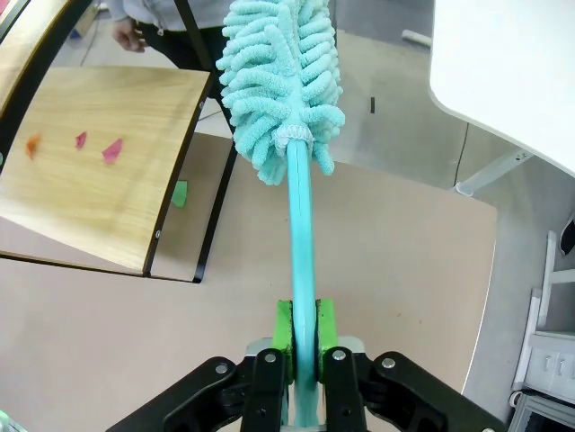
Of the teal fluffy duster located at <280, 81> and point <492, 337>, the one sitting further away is point <492, 337>.
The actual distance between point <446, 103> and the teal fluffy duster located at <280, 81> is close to 43.5 cm.
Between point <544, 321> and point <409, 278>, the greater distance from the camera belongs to point <544, 321>.
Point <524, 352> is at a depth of 113.5 cm.
